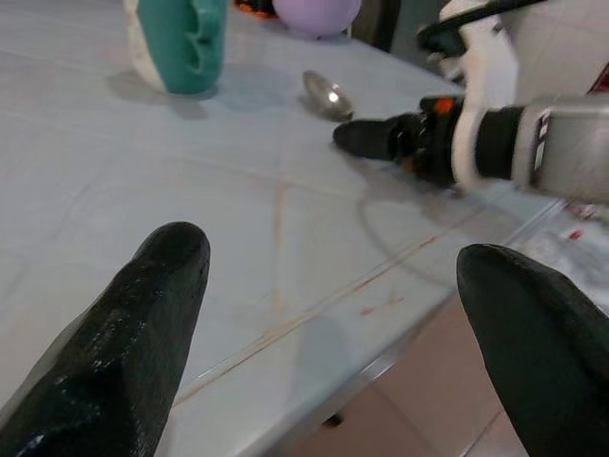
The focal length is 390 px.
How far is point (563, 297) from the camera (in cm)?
6.8
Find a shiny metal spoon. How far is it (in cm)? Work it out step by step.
Position in the image: (328, 97)
Opposite edges: (302, 81), (352, 114)
Apparent size = sqrt((352 - 302)**2 + (114 - 81)**2) = 60 px
Physical size ~ 5.5 cm
Distance from the camera = focal length * physical size / apparent size = 390 * 5.5 / 60 = 35.8 cm
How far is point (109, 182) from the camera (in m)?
0.23
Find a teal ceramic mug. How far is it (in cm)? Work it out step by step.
Position in the image: (176, 35)
Opposite edges: (129, 47), (223, 47)
Apparent size = 223 - 129 = 94 px
Physical size ~ 6.9 cm
Distance from the camera = focal length * physical size / apparent size = 390 * 6.9 / 94 = 28.6 cm
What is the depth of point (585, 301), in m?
0.07
